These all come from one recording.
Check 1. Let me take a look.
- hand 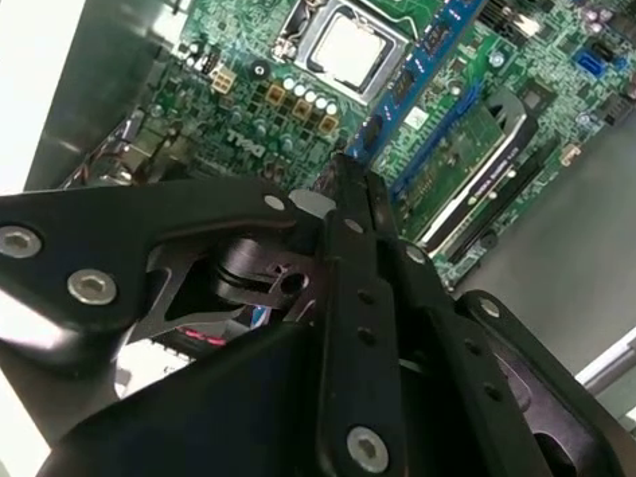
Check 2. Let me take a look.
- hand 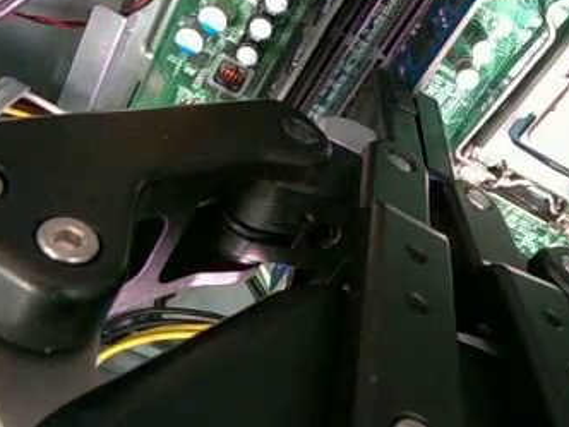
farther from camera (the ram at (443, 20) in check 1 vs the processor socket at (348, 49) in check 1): The processor socket
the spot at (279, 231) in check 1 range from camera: 4.6 inches
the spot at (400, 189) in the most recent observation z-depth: 4.5 inches
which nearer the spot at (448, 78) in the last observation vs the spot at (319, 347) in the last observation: The spot at (319, 347) in the last observation
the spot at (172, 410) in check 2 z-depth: 2.7 inches
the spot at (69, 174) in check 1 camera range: 10.3 inches
